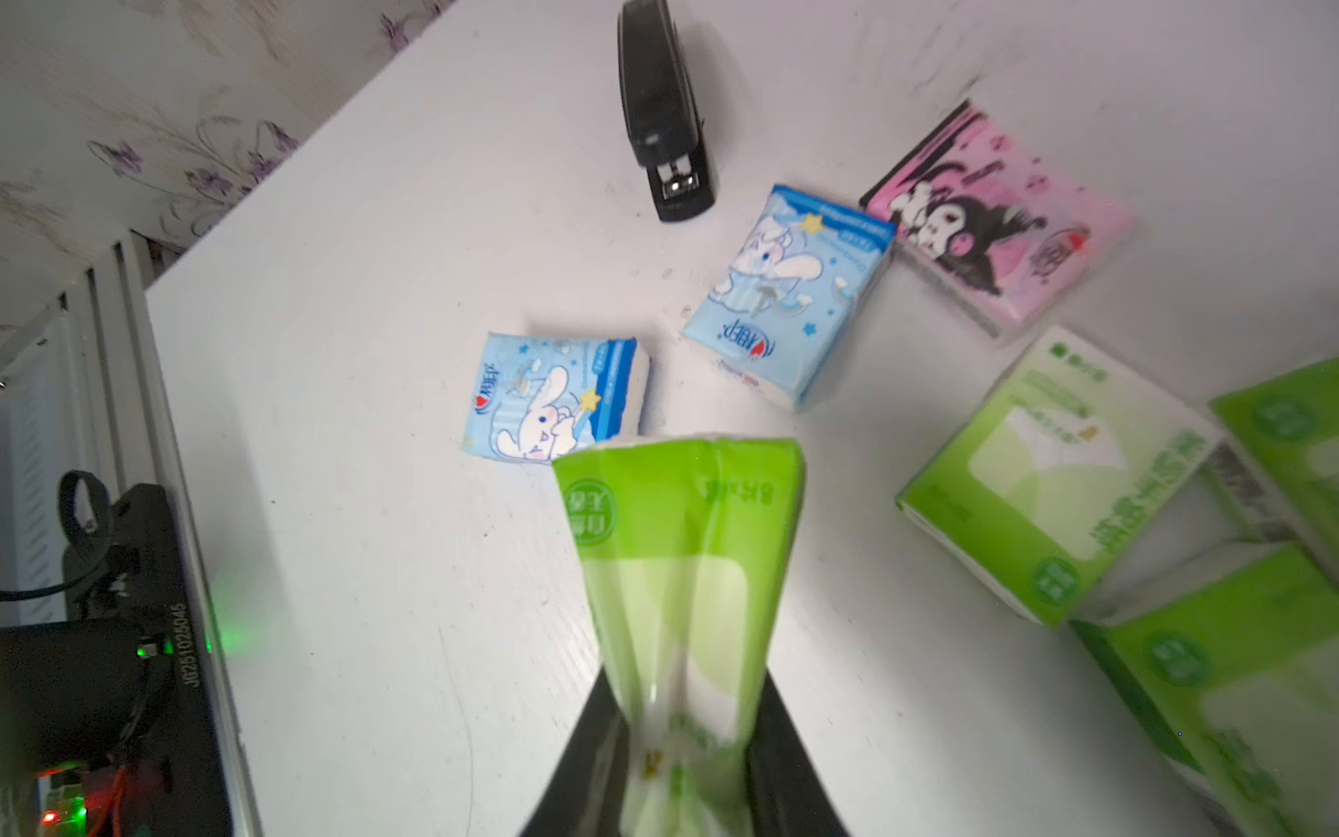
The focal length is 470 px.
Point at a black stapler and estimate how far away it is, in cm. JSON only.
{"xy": [667, 141], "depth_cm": 19.4}
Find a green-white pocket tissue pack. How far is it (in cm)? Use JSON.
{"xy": [1215, 646], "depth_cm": 12.2}
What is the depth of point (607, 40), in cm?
27.2
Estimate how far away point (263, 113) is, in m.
0.354
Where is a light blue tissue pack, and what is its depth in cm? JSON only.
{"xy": [769, 321], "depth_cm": 17.6}
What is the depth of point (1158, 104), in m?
0.184
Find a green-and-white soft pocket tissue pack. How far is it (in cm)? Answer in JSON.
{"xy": [1076, 451], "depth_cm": 13.9}
